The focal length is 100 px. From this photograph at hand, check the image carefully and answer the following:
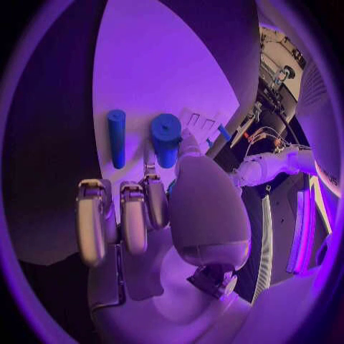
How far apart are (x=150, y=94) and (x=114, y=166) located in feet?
0.219

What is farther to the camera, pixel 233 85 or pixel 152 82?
pixel 233 85

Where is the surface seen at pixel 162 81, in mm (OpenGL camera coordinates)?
(-7, 68, -76)

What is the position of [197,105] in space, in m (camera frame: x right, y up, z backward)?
(0.044, 0.082, -0.134)

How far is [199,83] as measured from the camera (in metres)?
0.103

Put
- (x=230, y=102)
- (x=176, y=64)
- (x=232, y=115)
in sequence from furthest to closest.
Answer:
1. (x=232, y=115)
2. (x=230, y=102)
3. (x=176, y=64)

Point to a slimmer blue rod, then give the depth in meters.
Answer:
(118,138), 0.070 meters

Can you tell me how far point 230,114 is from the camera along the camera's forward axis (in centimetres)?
26.3

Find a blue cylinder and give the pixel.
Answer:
[166, 138]

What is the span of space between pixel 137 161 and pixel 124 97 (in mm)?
82

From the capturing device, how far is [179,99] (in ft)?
0.345

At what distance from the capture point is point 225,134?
0.231m

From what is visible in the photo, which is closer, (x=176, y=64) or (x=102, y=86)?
(x=102, y=86)

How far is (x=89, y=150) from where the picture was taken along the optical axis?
7.5 cm

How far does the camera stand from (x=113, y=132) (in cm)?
6.6

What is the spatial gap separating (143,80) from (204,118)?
0.352ft

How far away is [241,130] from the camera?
4.210 feet

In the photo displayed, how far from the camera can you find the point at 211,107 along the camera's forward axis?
159 mm
